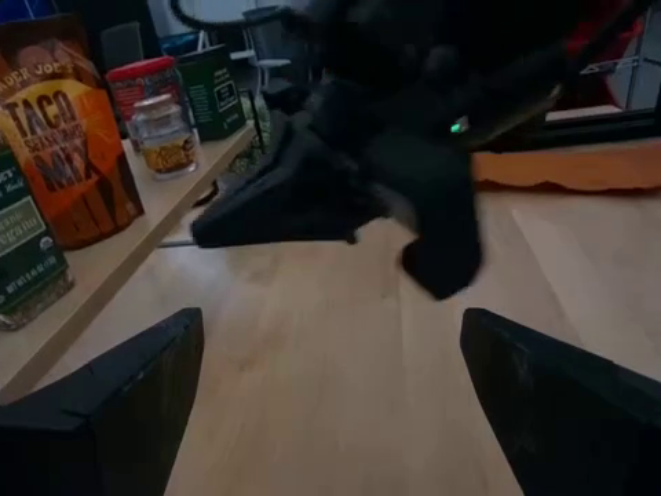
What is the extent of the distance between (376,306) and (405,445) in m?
0.146

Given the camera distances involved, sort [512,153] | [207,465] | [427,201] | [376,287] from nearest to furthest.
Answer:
[427,201] < [207,465] < [376,287] < [512,153]

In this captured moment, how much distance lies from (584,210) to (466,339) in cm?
47.1

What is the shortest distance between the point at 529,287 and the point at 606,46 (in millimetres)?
416

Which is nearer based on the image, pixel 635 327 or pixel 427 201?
pixel 427 201

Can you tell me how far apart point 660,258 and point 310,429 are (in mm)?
345

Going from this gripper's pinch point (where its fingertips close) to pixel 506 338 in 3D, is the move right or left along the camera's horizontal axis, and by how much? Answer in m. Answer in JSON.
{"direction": "right", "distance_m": 0.034}

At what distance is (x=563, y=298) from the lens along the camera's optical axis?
38.6 centimetres

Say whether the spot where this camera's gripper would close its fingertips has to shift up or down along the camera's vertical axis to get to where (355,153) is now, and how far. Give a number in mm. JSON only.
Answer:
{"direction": "up", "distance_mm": 62}

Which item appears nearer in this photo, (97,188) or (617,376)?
(617,376)

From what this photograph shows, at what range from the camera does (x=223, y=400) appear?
331 millimetres

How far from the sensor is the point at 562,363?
79mm

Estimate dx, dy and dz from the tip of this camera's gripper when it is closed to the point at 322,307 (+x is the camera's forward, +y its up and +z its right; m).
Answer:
(0.307, -0.036, -0.009)

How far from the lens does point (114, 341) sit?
1.355 feet

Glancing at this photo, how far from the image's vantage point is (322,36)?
185 mm

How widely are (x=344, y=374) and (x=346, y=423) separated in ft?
0.149

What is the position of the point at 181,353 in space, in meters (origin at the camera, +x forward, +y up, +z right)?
(0.087, -0.021, -0.030)

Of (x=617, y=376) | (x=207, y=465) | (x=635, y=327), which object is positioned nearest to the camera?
(x=617, y=376)

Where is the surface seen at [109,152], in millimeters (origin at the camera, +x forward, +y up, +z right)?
(262, 58, -135)

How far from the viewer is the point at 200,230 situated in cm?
21.3

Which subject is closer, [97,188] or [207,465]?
[97,188]

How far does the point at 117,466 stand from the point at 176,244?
1.793 feet

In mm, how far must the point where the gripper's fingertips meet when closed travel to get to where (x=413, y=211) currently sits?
57

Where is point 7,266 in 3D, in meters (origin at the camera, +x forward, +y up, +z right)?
(0.183, -0.008, -0.141)

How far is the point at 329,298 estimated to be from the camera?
1.408 feet

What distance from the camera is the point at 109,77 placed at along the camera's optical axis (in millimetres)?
399

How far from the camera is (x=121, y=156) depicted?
273 millimetres
